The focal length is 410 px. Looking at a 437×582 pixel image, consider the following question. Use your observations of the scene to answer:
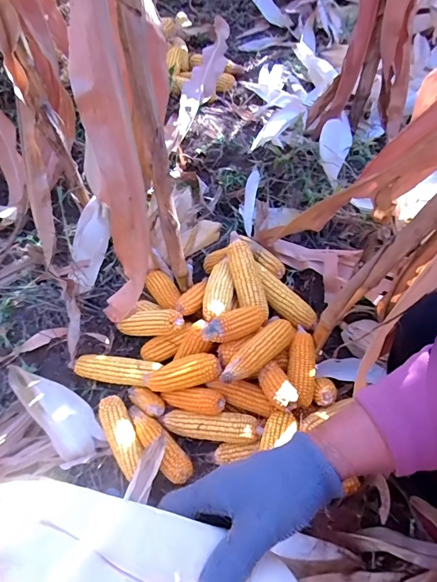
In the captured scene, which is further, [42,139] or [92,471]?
[42,139]

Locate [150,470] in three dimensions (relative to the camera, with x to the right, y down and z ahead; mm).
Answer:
(-111, 295, 664)

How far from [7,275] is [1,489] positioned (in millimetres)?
784

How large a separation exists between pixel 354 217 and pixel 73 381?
2.159 ft

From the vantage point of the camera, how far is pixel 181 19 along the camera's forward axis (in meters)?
1.46

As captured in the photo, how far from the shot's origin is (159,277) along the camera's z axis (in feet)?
2.91

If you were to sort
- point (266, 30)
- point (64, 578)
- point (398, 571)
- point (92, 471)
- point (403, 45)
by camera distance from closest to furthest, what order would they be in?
point (64, 578) → point (398, 571) → point (92, 471) → point (403, 45) → point (266, 30)

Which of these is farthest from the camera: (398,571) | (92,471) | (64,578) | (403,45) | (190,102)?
(190,102)

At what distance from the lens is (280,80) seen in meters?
1.25

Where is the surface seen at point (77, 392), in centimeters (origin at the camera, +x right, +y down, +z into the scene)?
(-27.0, 19.5, 77.3)

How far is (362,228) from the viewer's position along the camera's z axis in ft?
2.85

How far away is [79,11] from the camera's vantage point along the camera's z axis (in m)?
0.33

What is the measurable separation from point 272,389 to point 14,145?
77.9 cm

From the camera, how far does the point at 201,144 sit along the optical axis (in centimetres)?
106.6

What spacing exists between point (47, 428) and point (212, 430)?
0.961ft

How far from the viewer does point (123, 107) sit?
1.342 ft

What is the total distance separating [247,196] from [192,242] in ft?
0.68

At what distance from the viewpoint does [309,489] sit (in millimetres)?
287

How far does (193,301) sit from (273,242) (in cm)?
23.0

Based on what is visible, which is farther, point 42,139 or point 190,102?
point 190,102

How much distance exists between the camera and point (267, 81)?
1212 millimetres

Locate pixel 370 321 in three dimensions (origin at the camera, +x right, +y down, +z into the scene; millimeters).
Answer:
(305, 60, 814)

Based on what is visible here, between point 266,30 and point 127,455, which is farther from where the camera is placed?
point 266,30
